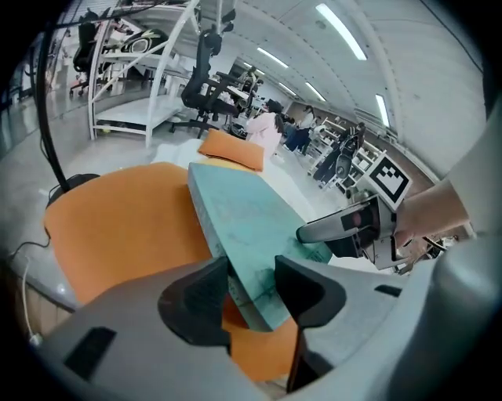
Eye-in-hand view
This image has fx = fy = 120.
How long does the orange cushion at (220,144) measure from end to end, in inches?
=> 14.1in
